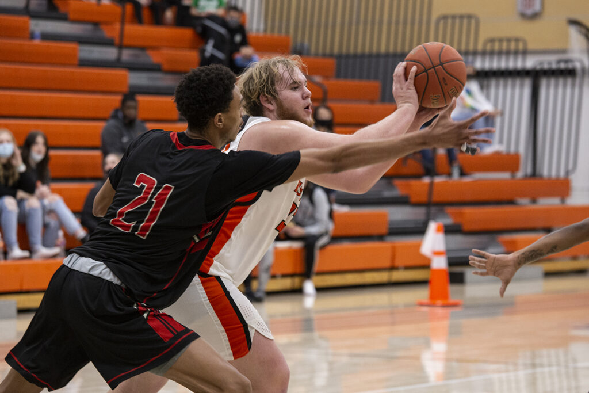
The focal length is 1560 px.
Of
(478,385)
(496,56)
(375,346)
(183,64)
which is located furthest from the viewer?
(496,56)

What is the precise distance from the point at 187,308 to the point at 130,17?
17265 millimetres

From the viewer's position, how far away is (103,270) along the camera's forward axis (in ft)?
16.5

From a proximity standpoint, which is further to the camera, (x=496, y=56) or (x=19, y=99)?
(x=496, y=56)

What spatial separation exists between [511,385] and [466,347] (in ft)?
7.02

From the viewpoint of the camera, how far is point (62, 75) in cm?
1867

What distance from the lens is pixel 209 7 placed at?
2121cm

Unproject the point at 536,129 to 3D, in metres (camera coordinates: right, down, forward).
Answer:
(3.58, -0.99, 23.10)

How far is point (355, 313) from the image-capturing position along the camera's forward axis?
14342mm

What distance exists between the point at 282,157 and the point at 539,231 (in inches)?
668

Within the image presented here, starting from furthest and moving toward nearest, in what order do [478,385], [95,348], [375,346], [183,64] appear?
[183,64], [375,346], [478,385], [95,348]

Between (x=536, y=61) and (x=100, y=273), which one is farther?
(x=536, y=61)

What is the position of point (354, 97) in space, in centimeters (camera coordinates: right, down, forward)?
(90, -150, 2360)

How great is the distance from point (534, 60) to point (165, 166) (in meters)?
20.3

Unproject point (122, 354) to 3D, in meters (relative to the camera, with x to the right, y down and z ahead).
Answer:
(-0.55, 0.50, 4.96)

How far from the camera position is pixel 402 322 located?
1349cm

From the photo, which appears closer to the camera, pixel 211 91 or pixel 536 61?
pixel 211 91

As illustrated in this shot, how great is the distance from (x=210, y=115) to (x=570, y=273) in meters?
16.7

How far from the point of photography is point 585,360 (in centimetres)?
1058

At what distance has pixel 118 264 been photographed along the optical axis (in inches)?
198

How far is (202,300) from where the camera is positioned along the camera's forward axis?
5.70 metres

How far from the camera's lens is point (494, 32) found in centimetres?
2533

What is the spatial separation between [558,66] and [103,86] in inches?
312
